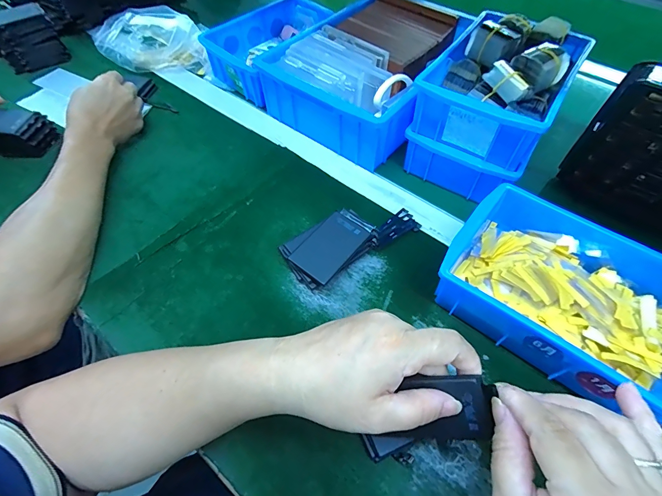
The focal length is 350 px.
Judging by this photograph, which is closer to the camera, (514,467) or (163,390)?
(514,467)

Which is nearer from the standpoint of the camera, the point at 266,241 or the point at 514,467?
the point at 514,467

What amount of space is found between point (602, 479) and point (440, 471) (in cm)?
14.1

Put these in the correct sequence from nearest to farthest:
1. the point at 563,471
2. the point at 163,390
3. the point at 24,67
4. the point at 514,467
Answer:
the point at 563,471 → the point at 514,467 → the point at 163,390 → the point at 24,67

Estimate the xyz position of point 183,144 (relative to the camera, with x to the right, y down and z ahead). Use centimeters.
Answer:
(-20.0, -14.0, 47.0)

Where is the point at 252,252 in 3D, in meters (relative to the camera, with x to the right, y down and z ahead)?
(-0.085, 0.005, 0.374)

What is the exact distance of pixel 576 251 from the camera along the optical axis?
33.4cm

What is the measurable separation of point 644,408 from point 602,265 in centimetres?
18.8

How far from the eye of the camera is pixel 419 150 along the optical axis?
1.348ft

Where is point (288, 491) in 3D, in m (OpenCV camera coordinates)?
(-0.031, 0.181, 0.257)

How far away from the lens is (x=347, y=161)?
0.455 metres

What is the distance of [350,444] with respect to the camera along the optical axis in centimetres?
27.2

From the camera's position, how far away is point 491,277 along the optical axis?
1.070ft

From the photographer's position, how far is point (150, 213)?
405 mm

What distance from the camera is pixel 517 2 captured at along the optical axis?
0.789 meters

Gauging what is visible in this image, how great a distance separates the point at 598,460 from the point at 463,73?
1.192ft

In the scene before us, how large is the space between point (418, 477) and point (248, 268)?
238mm

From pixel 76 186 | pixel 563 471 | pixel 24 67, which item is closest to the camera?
pixel 563 471

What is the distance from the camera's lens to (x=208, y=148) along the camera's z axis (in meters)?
0.463

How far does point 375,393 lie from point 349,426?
0.96 inches

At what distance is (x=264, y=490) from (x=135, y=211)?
0.322 metres

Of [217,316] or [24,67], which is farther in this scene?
[24,67]

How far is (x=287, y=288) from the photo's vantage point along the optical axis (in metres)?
0.352
